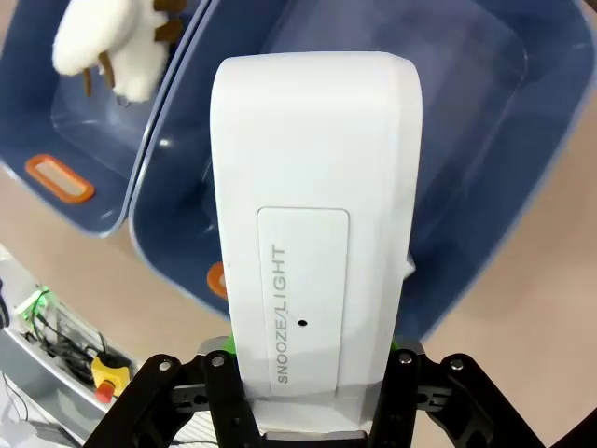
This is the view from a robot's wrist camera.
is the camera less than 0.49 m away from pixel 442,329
Yes
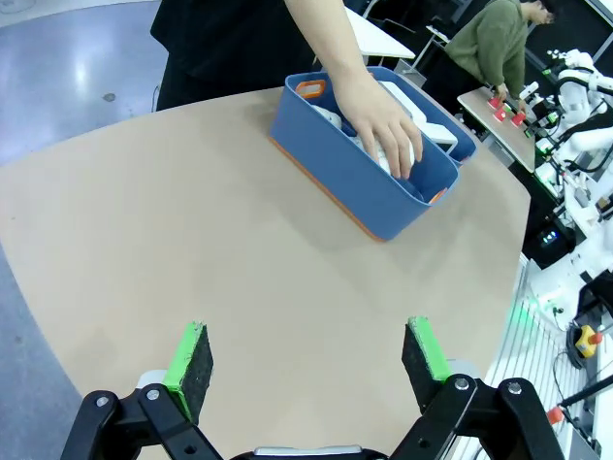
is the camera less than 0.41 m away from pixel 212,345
Yes
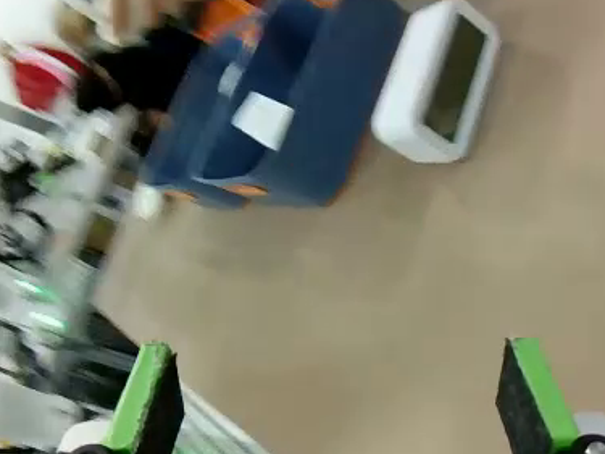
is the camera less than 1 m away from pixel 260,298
Yes
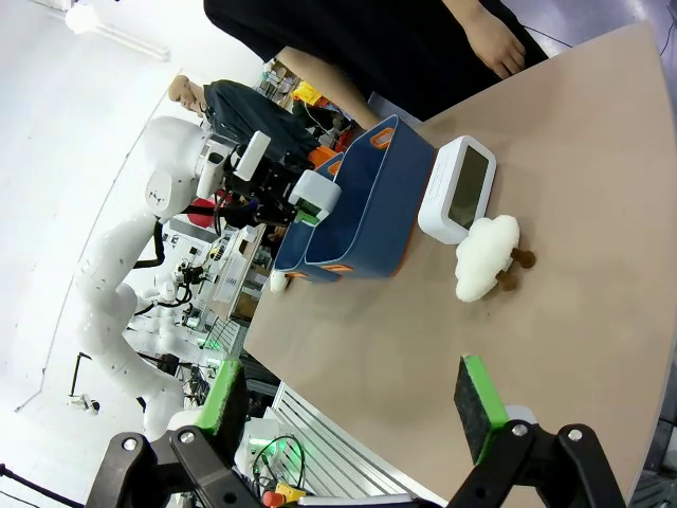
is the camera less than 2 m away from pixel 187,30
No
